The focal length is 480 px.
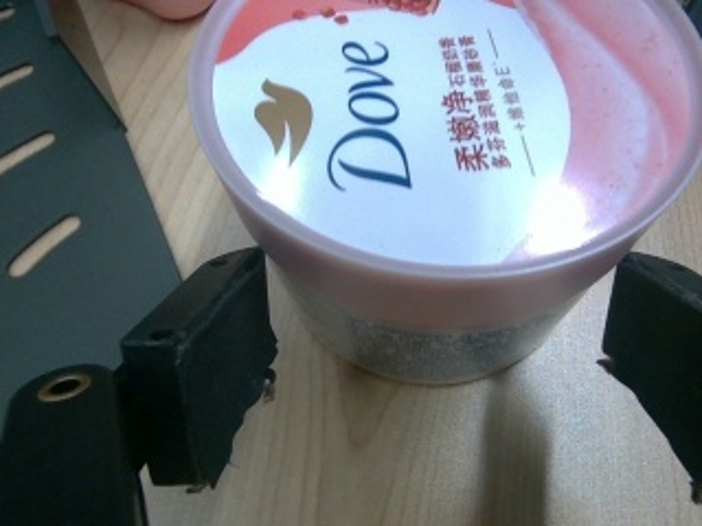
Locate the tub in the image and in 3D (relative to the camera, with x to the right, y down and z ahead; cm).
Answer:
[455, 174], at (1.5, -1.3, 6.7)

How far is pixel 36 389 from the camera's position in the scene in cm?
6.6

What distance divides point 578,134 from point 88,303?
0.461 ft

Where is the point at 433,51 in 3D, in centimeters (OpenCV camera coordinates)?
(1.4, -3.5, 7.7)

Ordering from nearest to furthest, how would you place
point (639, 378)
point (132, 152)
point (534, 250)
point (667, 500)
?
point (534, 250), point (639, 378), point (667, 500), point (132, 152)

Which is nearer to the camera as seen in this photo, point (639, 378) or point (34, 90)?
point (639, 378)

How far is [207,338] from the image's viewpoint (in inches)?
2.90

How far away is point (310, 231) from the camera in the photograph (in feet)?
0.215

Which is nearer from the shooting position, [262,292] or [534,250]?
[534,250]

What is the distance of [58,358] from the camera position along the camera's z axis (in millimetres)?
142

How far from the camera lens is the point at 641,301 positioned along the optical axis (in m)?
0.080

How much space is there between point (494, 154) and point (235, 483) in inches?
4.06

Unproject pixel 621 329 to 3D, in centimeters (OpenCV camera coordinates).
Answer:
(5.2, 1.3, 8.7)

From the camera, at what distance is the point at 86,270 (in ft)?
0.504

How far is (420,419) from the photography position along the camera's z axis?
12.5cm

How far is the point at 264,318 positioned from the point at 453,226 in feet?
0.151

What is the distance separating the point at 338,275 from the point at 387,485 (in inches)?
2.97

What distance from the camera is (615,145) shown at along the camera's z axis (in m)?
0.067
